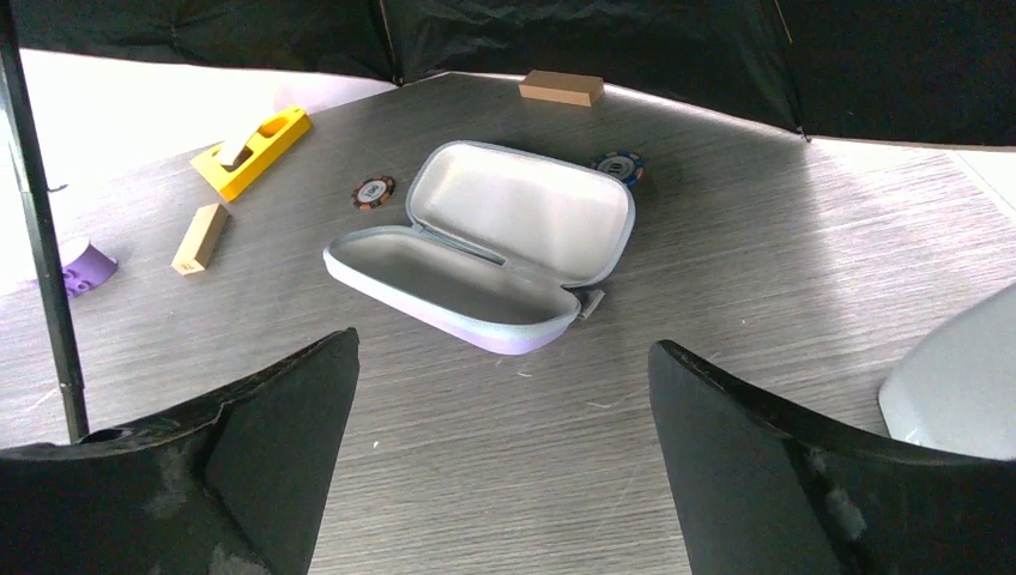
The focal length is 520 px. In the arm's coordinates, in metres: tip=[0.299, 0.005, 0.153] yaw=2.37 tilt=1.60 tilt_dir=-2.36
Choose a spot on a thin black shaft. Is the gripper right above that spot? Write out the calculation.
Thin black shaft: at (26, 156)
Spot straight below the gripper: (585, 507)
Offset right in the picture ≈ -0.180 m
Offset up in the picture ≈ 0.087 m
Picture right, in the arm's axes = (cos(yaw), sin(yaw)) = (cos(2.37), sin(2.37)) = (-0.717, 0.697)
Picture up, in the arm's axes = (-sin(yaw), cos(yaw)) = (-0.697, -0.717)
Move = offset right × picture right + offset up × picture up = -0.180 × (-0.717, 0.697) + 0.087 × (-0.697, -0.717) = (0.068, -0.188) m
Target = tip + move = (0.299, 0.005) + (0.068, -0.188) = (0.367, -0.183) m
Length of the move = √(0.068² + (-0.188)²) = 0.200 m
Lined up (within 0.02 m)? 0.200 ≥ 0.02, so no
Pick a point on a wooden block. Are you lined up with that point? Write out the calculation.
Wooden block: at (566, 89)
Spot straight below the gripper: (585, 507)
Offset right in the picture ≈ 0.021 m (measured parallel to the ground, though from here the point appears left of the landing spot)
Offset up in the picture ≈ 0.350 m
Picture right, in the arm's axes = (cos(yaw), sin(yaw)) = (cos(2.37), sin(2.37)) = (-0.717, 0.697)
Picture up, in the arm's axes = (-sin(yaw), cos(yaw)) = (-0.697, -0.717)
Move = offset right × picture right + offset up × picture up = 0.021 × (-0.717, 0.697) + 0.350 × (-0.697, -0.717) = (-0.259, -0.236) m
Target = tip + move = (0.299, 0.005) + (-0.259, -0.236) = (0.040, -0.231) m
Length of the move = √((-0.259)² + (-0.236)²) = 0.350 m
Lined up (within 0.02 m)? 0.350 ≥ 0.02, so no
